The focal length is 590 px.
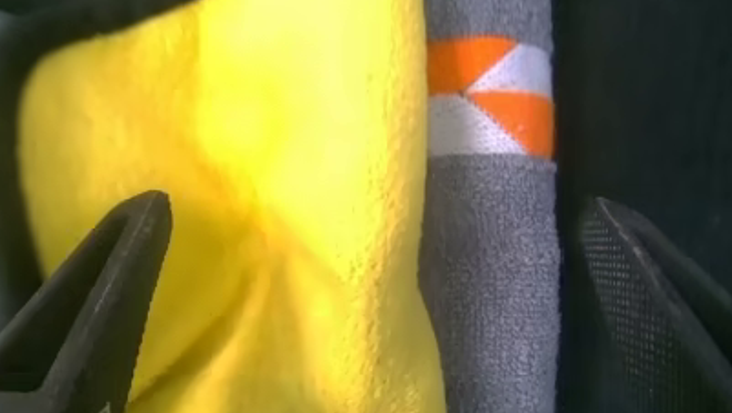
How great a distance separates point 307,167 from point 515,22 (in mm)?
75

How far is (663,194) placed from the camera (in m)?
0.194

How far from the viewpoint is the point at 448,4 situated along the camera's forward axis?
0.535ft

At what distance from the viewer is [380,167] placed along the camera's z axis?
127 mm

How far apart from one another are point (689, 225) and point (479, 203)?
0.079 m

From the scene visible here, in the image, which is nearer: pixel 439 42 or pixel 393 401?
pixel 393 401

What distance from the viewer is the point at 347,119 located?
5.03 inches

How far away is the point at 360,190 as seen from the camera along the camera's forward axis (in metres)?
0.126

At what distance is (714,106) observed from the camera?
0.638ft

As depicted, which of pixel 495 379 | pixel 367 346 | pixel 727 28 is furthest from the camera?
pixel 727 28

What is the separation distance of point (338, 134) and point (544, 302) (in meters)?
0.076

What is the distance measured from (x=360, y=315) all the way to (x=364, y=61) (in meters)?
0.054

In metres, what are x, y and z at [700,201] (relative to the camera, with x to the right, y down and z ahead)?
(0.104, -0.001, 0.193)

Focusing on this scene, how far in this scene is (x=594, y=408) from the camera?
193mm

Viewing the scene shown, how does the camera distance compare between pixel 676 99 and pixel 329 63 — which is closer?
pixel 329 63

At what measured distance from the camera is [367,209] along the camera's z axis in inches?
4.94

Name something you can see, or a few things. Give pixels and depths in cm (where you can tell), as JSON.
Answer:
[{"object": "grey towel", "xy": [493, 346], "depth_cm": 15.5}, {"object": "yellow towel", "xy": [274, 273]}]

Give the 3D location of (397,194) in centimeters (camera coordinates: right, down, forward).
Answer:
(0.6, -0.2, 12.9)
